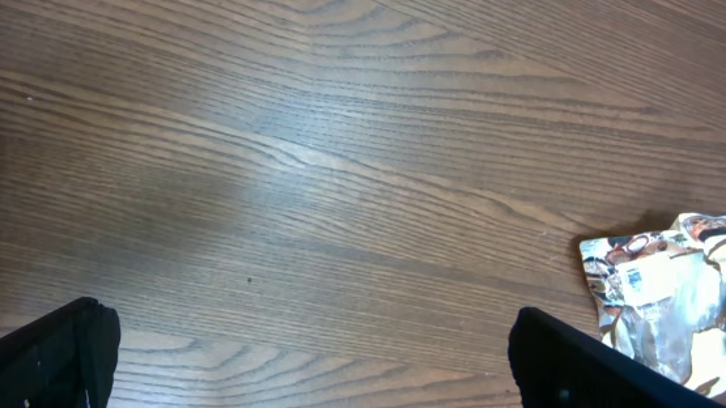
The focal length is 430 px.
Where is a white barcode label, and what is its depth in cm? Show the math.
Position in the image: (645, 275)
Edge pixels: (642, 260), (653, 303)
Span in pixels = √((653 - 642)² + (303 - 260)²) = 44 px
Real span ≈ 4.1 cm
Distance = focal length · real span / span in pixels = 430 · 4.1 / 44 = 40.1 cm
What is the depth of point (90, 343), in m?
0.09
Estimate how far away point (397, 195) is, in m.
0.35
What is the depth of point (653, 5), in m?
0.40
